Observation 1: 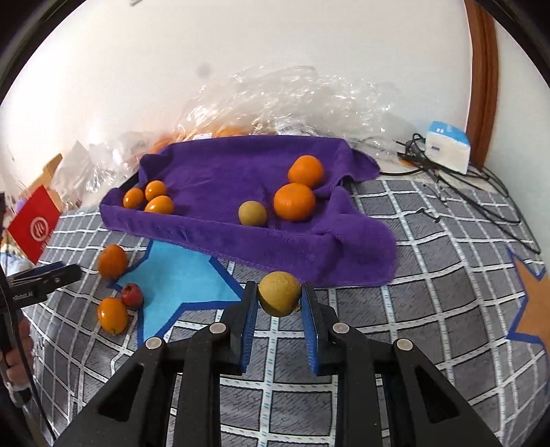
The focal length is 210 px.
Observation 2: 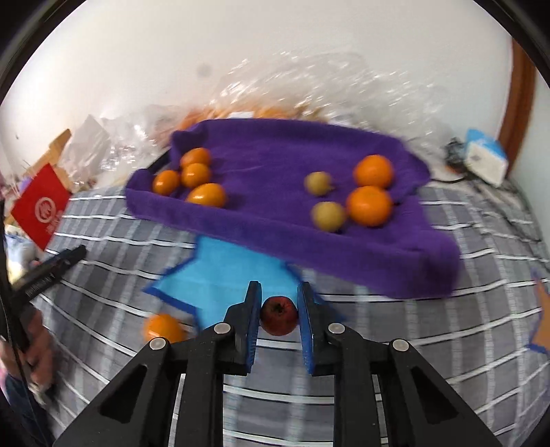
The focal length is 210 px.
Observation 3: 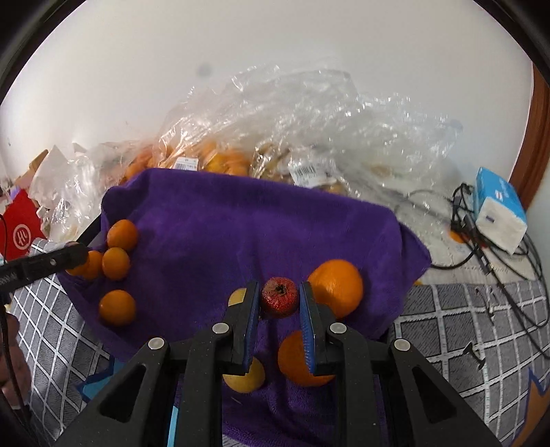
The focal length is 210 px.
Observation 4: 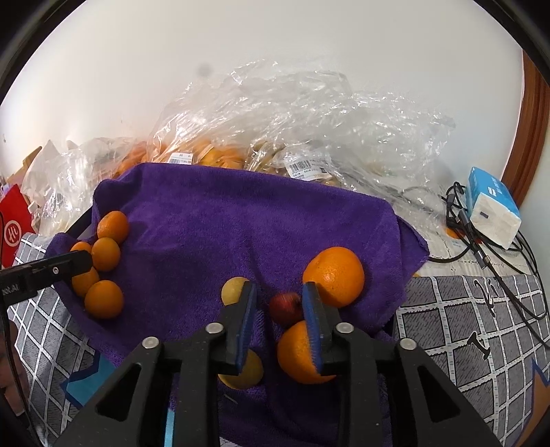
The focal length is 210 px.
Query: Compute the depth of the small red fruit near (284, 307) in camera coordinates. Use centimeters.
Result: 12.7 cm
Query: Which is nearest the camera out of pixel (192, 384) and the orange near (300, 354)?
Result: Pixel (192, 384)
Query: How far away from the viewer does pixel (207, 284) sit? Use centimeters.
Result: 15.8 cm
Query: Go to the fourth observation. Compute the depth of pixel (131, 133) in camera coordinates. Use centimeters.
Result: 34.9 cm
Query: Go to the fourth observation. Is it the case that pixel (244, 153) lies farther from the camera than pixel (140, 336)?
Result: Yes
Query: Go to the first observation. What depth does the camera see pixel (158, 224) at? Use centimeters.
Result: 19.1 cm
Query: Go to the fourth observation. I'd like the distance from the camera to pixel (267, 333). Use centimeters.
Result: 12.9 cm
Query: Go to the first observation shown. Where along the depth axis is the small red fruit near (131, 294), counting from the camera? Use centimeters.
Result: 15.0 cm
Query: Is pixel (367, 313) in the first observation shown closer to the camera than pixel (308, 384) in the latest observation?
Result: No
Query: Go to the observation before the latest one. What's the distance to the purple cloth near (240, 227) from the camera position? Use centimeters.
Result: 21.8 cm
